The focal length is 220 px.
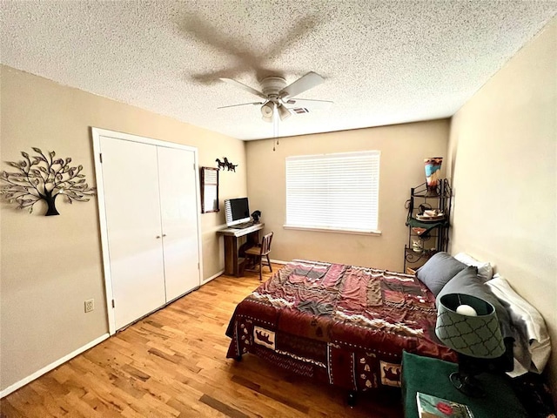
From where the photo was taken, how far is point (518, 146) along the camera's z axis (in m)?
1.53

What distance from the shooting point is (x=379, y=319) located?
1.71 metres

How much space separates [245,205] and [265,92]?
258 centimetres

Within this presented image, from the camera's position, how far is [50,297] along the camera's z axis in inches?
75.2

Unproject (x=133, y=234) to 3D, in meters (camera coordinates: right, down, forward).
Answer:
(-1.65, 0.29, 2.55)

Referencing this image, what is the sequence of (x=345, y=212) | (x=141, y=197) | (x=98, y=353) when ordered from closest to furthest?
1. (x=98, y=353)
2. (x=141, y=197)
3. (x=345, y=212)

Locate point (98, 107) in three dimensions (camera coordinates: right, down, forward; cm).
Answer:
(-176, -99, 220)

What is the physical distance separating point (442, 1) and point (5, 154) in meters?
2.95

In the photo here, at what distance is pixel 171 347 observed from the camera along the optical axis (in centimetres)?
218

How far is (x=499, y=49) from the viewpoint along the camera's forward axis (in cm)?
153

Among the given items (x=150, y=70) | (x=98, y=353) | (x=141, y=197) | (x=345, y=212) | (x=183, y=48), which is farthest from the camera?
(x=345, y=212)

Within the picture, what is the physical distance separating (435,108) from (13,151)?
409cm

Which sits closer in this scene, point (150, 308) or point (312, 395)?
point (312, 395)

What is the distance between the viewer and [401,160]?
3.43m

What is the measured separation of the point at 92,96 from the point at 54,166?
77cm

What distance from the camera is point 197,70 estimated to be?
1.76 m

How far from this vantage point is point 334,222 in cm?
399

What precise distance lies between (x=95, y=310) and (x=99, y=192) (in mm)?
1167

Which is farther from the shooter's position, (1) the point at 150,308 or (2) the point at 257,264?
(2) the point at 257,264

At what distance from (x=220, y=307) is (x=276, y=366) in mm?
1282

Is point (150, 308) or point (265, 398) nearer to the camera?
point (265, 398)

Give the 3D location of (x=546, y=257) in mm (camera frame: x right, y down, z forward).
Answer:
(1478, 267, 1241)

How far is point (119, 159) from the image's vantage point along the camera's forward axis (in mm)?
2385
